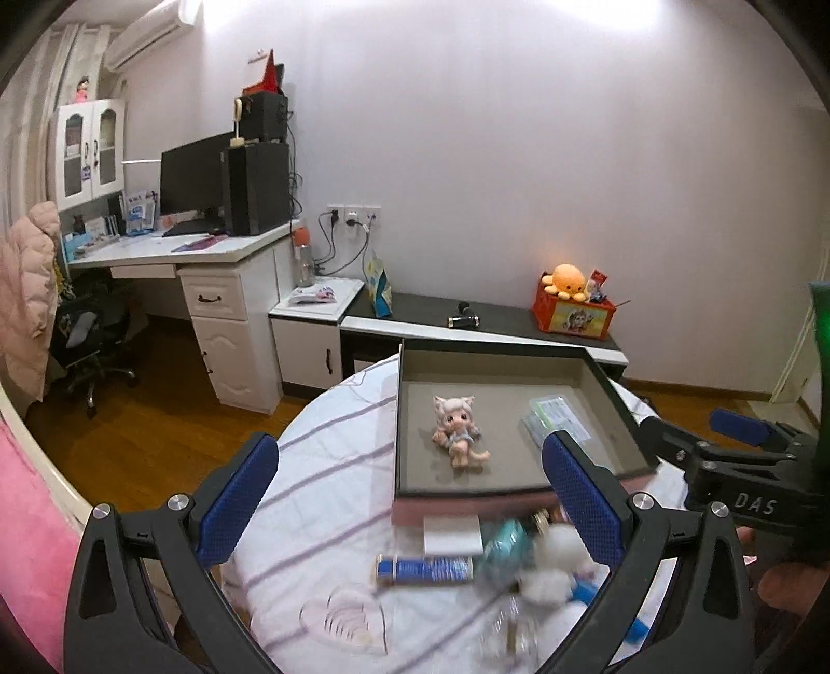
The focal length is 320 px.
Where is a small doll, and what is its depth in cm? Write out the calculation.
Position in the image: (456, 434)
Opposite edges: (432, 436), (475, 424)
Apparent span = √((475 − 432)² + (436 − 424)²) = 45 px
Real span ≈ 4.7 cm
Depth = focal length × real span ÷ apparent span = 320 × 4.7 ÷ 45 = 33.4 cm
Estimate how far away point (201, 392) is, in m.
1.34
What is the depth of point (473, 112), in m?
1.03
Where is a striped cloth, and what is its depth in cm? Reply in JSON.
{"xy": [301, 567], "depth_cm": 20.6}
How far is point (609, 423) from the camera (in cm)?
34.6
